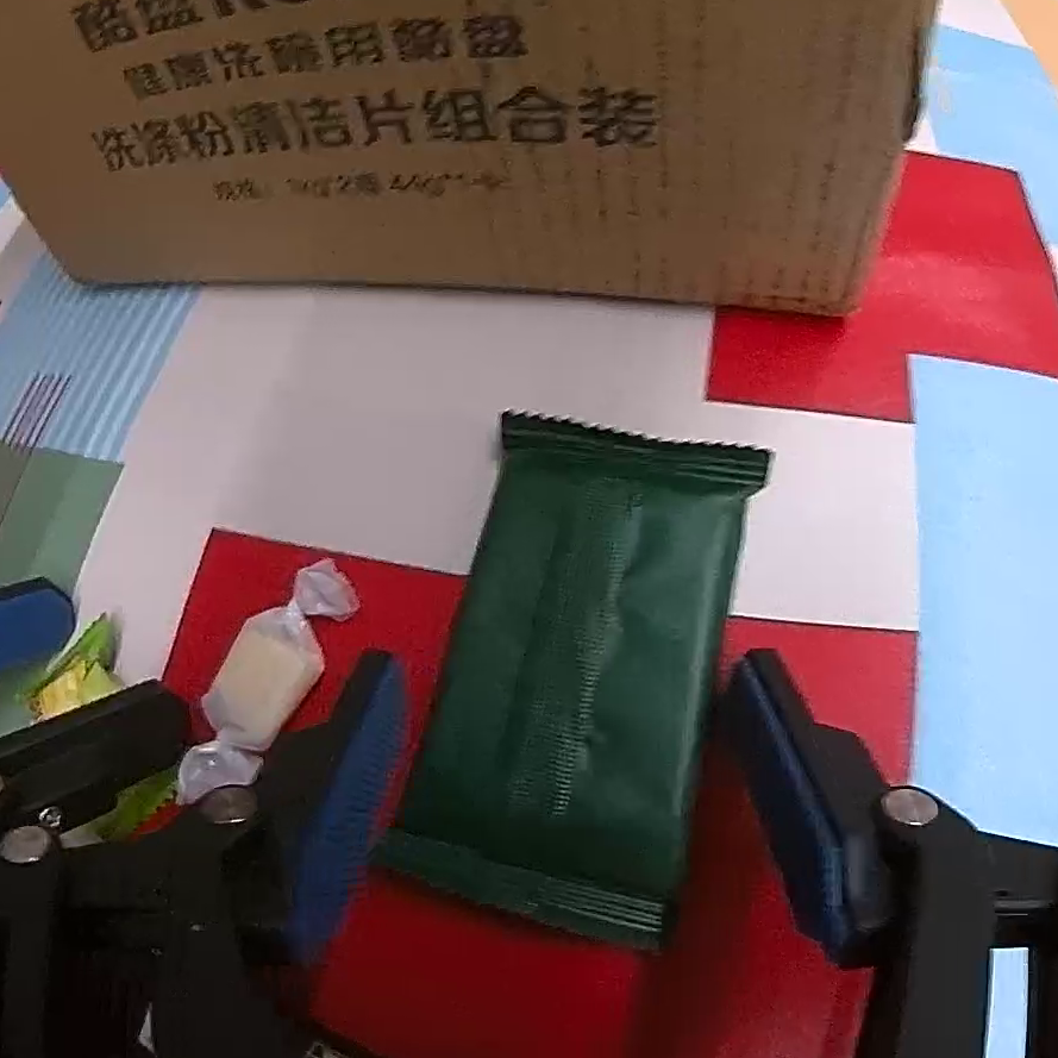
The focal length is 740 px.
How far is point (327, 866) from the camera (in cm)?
7.4
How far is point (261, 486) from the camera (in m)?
0.15
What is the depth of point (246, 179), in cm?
14.5
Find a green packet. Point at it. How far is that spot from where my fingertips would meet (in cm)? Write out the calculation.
Where the fingertips would meet: pixel (573, 668), depth: about 12.9 cm
Green packet: pixel (553, 777), depth: about 11.2 cm
Ahead = object depth - fingertip depth = 11.2 - 12.9 = -1.7 cm
Right of the fingertips: about -0.3 cm
Down from the fingertips: about 1.4 cm
Straight-line distance = sqrt(ahead^2 + right^2 + down^2) = sqrt((-1.7)^2 + (-0.3)^2 + 1.4^2) = 2.2 cm
